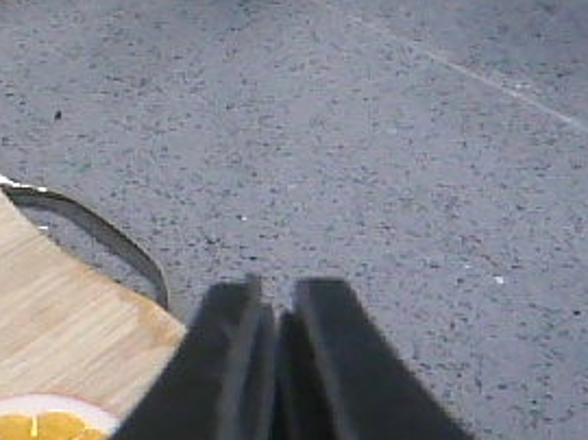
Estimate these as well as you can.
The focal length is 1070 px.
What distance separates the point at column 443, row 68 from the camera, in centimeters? 48.2
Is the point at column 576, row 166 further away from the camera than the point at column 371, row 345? Yes.
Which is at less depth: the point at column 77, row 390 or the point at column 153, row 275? point at column 77, row 390
